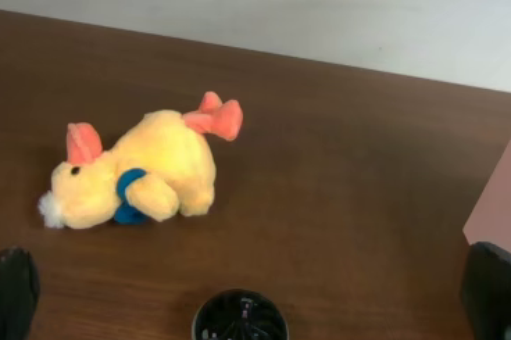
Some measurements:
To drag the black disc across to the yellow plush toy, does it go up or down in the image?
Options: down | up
up

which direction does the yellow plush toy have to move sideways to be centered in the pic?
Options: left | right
right

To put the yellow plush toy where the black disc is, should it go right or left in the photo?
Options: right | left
right

